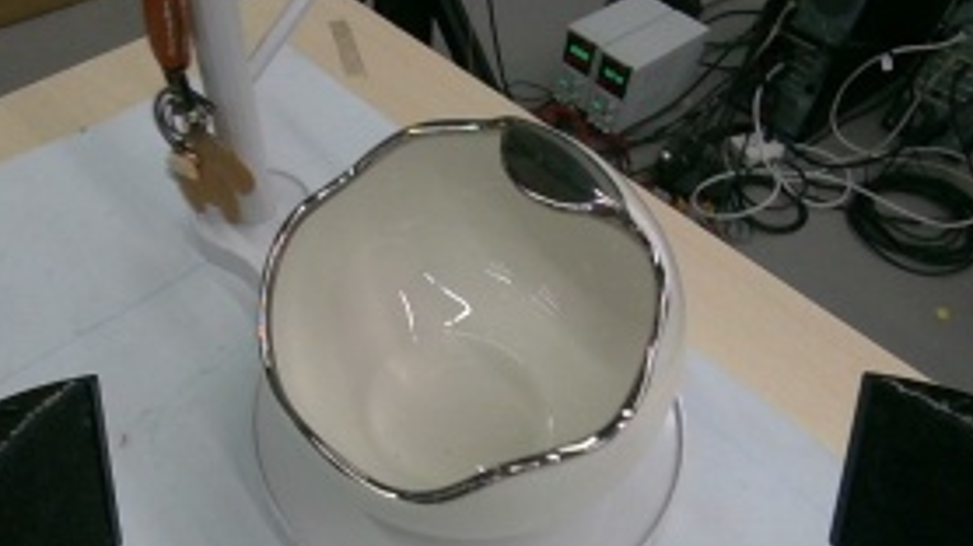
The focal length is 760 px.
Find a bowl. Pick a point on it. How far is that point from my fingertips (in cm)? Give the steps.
Where the fingertips would meet: pixel (451, 417), depth ≈ 11.2 cm
Bowl: pixel (470, 320), depth ≈ 29.3 cm
Forward = object depth − fingertip depth = 29.3 − 11.2 = 18.1 cm
Right of the fingertips ≈ 2.2 cm
Down from the fingertips ≈ -2.7 cm
Total distance = √(forward² + right² + down²) = √(18.1² + 2.2² + (-2.7)²) = 18.4 cm
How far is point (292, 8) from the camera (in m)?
0.30
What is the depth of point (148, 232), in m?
0.37
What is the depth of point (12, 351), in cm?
33.1
